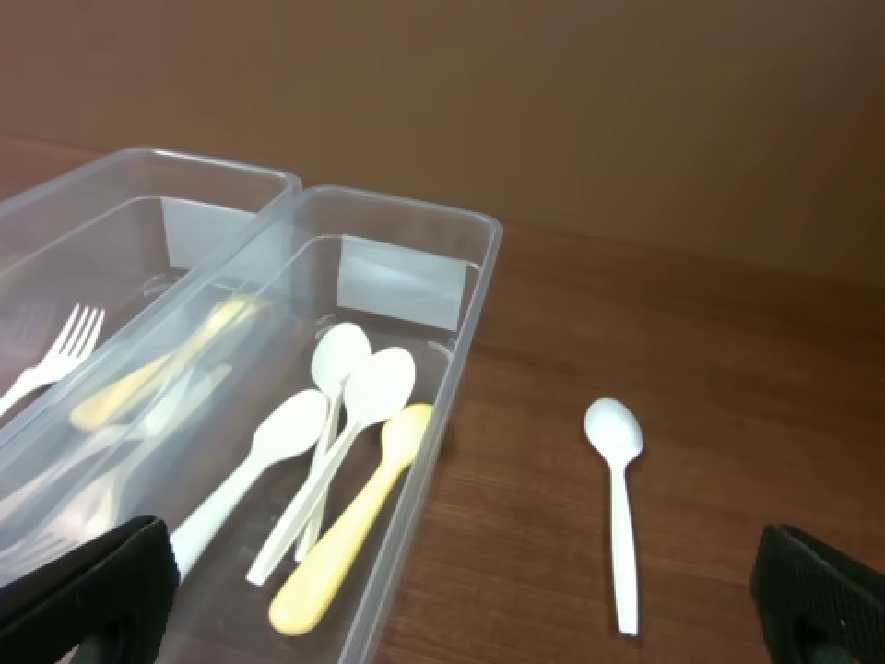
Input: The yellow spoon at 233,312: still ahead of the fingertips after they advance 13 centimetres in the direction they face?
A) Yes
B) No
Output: A
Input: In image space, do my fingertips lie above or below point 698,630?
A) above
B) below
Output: A
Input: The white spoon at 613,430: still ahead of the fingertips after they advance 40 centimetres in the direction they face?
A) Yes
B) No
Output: B
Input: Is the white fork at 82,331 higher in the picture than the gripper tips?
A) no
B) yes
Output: B
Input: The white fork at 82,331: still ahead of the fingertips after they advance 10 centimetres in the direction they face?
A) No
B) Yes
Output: B
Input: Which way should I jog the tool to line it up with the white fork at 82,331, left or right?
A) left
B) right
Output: A
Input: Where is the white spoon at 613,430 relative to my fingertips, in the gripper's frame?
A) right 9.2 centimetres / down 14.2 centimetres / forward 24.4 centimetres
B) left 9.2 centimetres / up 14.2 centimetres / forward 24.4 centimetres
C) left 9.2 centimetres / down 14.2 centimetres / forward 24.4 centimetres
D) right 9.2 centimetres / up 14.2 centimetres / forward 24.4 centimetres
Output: A
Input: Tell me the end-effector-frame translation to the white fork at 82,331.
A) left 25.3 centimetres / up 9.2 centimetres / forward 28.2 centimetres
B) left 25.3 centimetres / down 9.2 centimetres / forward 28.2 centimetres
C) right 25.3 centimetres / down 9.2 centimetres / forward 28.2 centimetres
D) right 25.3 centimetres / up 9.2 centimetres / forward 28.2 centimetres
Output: B
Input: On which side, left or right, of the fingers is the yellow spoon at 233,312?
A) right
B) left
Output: B
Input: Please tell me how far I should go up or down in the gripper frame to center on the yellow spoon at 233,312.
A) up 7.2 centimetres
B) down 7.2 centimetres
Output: B
